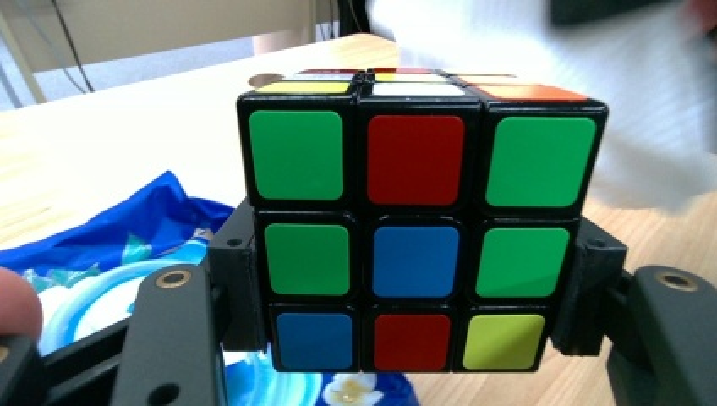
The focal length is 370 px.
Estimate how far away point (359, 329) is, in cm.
7.6
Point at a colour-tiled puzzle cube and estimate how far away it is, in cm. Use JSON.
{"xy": [420, 166], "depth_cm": 6.2}
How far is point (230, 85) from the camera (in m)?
0.428
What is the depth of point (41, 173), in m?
0.283
